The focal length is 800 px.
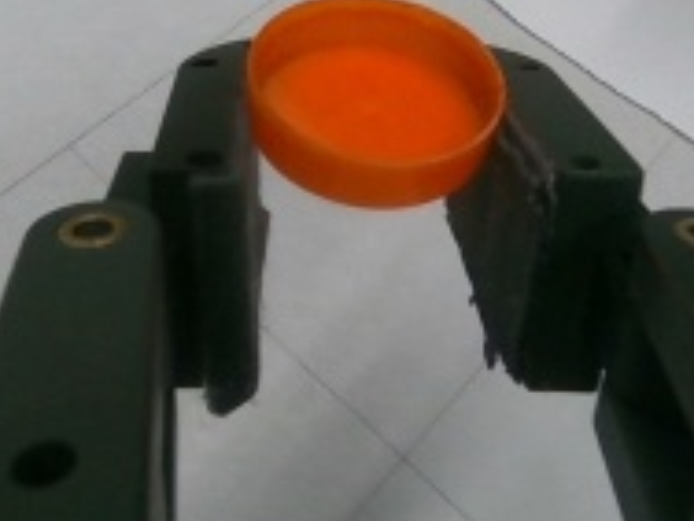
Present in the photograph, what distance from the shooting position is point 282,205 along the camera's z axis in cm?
16.1

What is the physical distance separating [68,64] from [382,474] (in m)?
0.11

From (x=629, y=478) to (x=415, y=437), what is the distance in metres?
0.06

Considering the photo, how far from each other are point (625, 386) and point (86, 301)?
5.4 cm

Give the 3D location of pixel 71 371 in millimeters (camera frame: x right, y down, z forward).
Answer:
(-21, 8, 60)

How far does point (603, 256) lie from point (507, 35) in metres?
0.12

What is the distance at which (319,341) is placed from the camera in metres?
0.15

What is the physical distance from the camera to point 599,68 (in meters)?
0.19

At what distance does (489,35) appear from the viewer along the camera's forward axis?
7.40 inches

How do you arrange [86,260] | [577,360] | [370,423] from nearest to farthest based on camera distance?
[86,260], [577,360], [370,423]

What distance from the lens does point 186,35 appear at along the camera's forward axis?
180 mm

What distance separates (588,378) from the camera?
94mm

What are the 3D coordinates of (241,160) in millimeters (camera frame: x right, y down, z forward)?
(-11, -11, 84)

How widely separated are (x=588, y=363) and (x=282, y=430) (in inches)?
2.47

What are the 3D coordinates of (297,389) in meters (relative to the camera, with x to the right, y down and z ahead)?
(-0.009, 0.022, 0.143)

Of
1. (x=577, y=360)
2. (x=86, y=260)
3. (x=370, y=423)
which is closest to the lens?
(x=86, y=260)

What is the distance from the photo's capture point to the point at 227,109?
92 mm

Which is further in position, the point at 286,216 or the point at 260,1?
the point at 260,1

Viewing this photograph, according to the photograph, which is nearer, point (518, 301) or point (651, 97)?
point (518, 301)

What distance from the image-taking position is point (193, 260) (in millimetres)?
83

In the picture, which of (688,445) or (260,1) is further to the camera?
(260,1)

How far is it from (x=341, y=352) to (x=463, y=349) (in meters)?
0.02

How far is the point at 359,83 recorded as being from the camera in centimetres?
10.6
